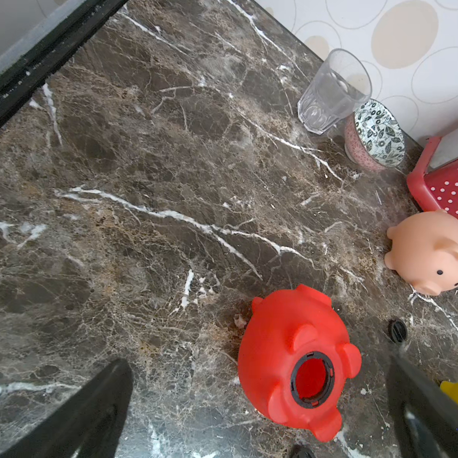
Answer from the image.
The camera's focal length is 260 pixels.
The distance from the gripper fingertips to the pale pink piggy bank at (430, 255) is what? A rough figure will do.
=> approx. 358 millimetres
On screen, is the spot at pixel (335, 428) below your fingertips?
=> yes
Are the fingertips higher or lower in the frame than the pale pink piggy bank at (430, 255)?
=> lower
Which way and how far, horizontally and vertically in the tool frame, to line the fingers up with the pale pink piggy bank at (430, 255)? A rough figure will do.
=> 242 millimetres right, 105 millimetres down
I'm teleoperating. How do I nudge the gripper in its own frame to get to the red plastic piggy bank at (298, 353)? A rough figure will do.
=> 34 millimetres right, 97 millimetres down, 85 millimetres forward
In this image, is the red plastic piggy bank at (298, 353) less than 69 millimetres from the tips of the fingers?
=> no
